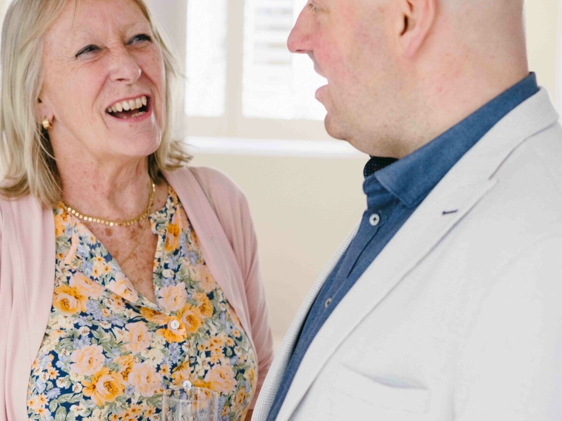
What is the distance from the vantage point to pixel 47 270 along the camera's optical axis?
5.47 feet

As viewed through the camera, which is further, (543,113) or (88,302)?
(88,302)

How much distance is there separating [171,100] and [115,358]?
0.67 meters

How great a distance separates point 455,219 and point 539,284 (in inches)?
6.6

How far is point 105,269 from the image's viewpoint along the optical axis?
1728 millimetres

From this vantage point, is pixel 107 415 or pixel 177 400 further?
pixel 107 415

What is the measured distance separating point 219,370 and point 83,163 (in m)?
0.53

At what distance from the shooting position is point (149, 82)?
187cm

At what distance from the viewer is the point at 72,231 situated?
177 cm

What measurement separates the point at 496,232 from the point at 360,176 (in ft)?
12.2

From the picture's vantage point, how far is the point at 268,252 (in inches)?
191

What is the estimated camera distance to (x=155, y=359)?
5.50 feet

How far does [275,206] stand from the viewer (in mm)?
4804

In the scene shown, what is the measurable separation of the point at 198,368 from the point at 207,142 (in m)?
3.39

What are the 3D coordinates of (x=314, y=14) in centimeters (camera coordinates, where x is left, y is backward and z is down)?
(-5, -123, -28)

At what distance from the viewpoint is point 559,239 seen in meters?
0.93

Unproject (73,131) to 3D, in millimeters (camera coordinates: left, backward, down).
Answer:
(444, -1823, -171)

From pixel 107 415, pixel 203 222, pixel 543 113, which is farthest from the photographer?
pixel 203 222

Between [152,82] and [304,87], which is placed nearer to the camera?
[152,82]

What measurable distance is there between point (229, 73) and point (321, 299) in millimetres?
3852

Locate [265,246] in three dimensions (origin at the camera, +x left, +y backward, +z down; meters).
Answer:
(0.09, -4.85, 0.20)

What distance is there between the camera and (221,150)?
15.9ft

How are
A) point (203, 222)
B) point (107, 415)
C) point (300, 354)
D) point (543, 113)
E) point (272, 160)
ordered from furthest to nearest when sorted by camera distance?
point (272, 160) → point (203, 222) → point (107, 415) → point (300, 354) → point (543, 113)
